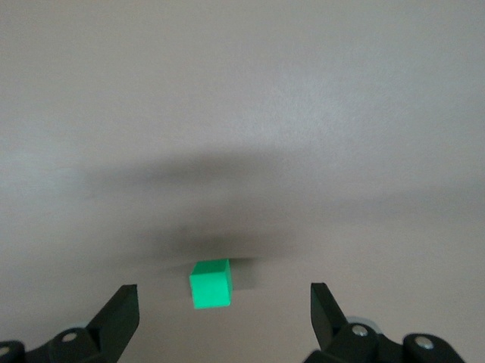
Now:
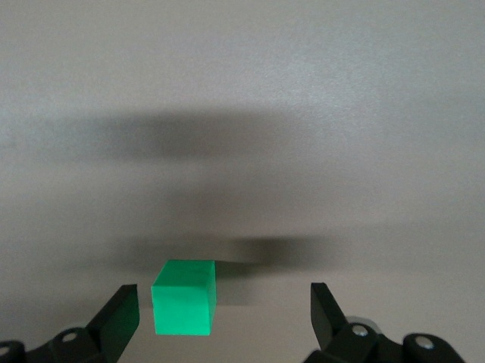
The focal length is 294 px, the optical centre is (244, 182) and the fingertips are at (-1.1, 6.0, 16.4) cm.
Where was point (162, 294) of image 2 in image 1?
[196, 280]
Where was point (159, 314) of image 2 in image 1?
[196, 293]
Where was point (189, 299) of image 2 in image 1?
[214, 284]
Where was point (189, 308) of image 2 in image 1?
[215, 289]
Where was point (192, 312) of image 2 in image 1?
[216, 292]
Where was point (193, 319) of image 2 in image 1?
[218, 296]
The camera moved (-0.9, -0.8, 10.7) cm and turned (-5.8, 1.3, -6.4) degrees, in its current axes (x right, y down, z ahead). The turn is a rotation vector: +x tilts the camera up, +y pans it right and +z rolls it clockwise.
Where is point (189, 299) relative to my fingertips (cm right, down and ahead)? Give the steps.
Match in image 1: (214, 284)
Lens distortion: small
Corrected for the turn = (214, 284) rotated by (5.8, -1.3, 6.4) degrees = (199, 248)
Shift in y = 248 - 299 = -51 px
Pixels from centre = 248 - 182 = 66 px
Depth = (focal length * move down - pixels from centre * move ahead) / shift = (294 * (-0.8) - 66 * 10.7) / (-51) = (-235.2 - 706.2) / (-51) = -941.4 / (-51) = 18.5 cm
Right of the camera = (x - centre x) * depth / focal length = (189 - 244) * 18.5 / 294 = -3.5 cm
Down from the camera = (y - centre y) * depth / focal length = (299 - 182) * 18.5 / 294 = 7.4 cm
Offset = (right, down, depth) - fingertips = (-3.5, 7.4, 18.5) - (-1.1, 6.0, 16.4) = (-2.4, 1.4, 2.1) cm
Between the fingers? no
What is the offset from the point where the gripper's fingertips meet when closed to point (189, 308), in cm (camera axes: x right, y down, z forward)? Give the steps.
Match in image 1: (215, 289)
Lens distortion: small
Corrected for the turn = (215, 289) rotated by (5.8, -1.3, 6.4) degrees = (199, 253)
Shift in y = 253 - 308 = -55 px
Pixels from centre = 253 - 182 = 71 px
Depth = (focal length * move down - pixels from centre * move ahead) / shift = (294 * (-0.8) - 71 * 10.7) / (-55) = (-235.2 - 759.7) / (-55) = -994.9 / (-55) = 18.1 cm
Right of the camera = (x - centre x) * depth / focal length = (189 - 244) * 18.1 / 294 = -3.4 cm
Down from the camera = (y - centre y) * depth / focal length = (308 - 182) * 18.1 / 294 = 7.8 cm
Offset = (right, down, depth) - fingertips = (-3.4, 7.8, 18.1) - (-1.1, 6.0, 16.4) = (-2.3, 1.8, 1.7) cm
Between the fingers? no
